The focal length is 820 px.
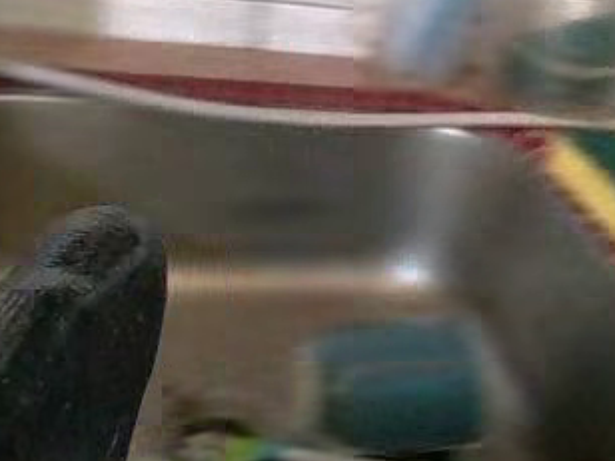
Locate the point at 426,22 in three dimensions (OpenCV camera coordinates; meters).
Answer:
(0.079, -0.139, 0.527)

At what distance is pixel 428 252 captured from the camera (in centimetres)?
58.0

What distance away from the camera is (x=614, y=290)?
0.405 metres

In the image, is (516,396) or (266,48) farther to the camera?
(266,48)

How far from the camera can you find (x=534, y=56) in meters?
0.500

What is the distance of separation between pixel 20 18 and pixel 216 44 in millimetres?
132

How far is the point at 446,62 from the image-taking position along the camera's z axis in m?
0.550

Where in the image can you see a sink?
(214,264)

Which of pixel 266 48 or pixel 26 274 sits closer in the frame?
pixel 26 274

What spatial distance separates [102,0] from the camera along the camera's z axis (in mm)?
556

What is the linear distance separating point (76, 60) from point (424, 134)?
232mm

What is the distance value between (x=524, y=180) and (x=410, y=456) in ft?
0.590

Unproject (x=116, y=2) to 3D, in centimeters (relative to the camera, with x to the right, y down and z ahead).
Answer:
(-13.1, -15.7, 55.7)

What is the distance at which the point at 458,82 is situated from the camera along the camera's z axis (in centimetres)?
55.9

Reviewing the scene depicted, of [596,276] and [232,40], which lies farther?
[232,40]

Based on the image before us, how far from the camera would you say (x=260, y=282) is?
0.586 metres

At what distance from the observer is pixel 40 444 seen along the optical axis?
2.71 inches

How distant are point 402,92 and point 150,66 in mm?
170
